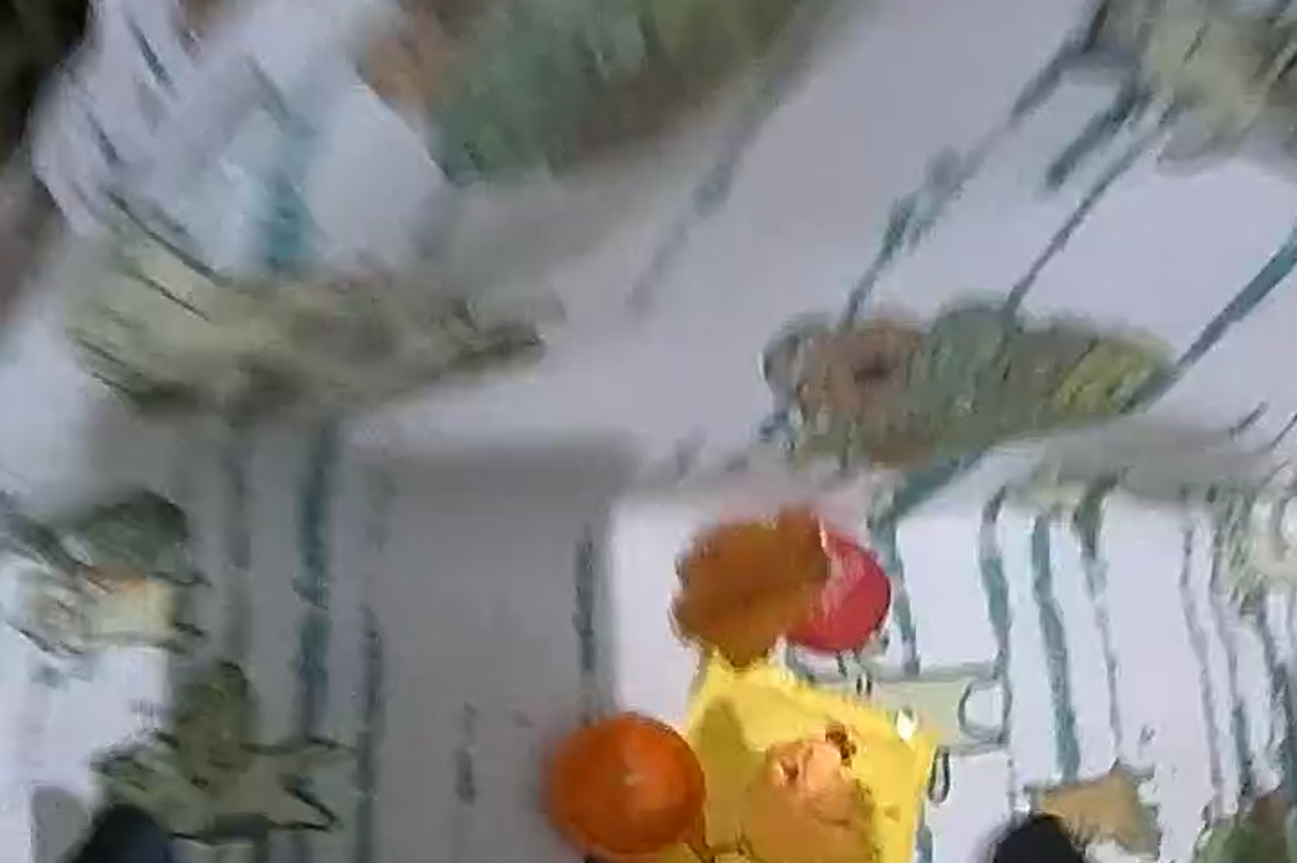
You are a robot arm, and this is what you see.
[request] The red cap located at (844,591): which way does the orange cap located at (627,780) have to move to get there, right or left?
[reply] right
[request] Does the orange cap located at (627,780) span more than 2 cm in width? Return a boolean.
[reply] true
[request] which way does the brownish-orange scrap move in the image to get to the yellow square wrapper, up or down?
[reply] down
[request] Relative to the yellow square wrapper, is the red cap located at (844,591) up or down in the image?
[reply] up
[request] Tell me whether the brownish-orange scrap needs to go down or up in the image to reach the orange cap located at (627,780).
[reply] down
